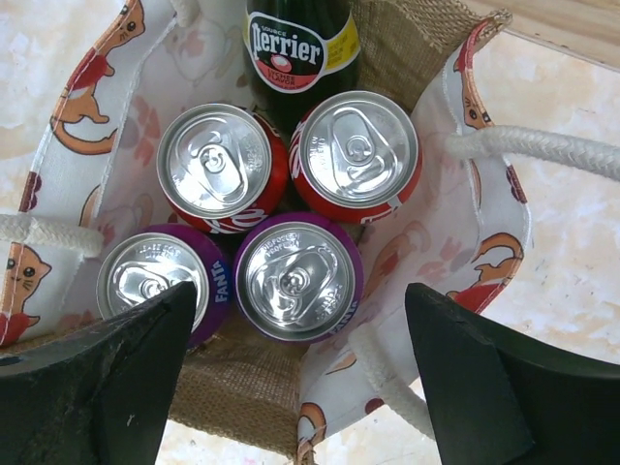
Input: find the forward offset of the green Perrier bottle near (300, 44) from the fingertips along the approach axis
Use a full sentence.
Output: The fingertips would draw even with the green Perrier bottle near (300, 44) after a forward move of 0.088 metres.
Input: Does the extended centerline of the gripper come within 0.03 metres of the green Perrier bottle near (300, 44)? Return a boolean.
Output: false
